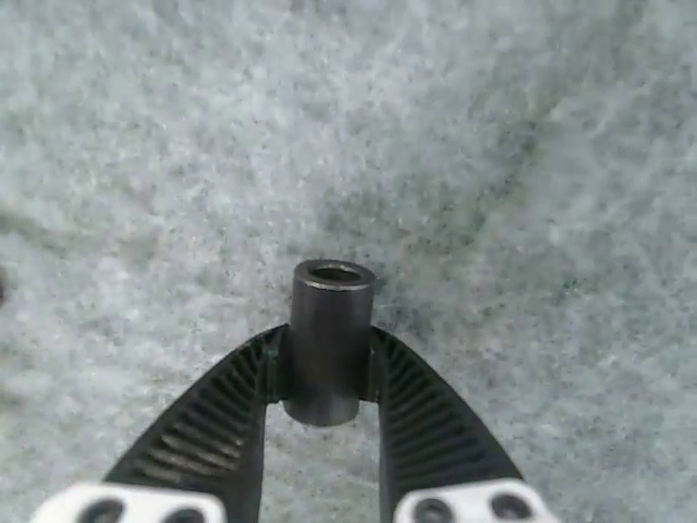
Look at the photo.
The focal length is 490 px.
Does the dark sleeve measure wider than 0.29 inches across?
yes
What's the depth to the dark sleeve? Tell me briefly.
About 4.2 inches.
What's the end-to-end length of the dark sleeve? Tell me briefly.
It's about 1.5 inches long.
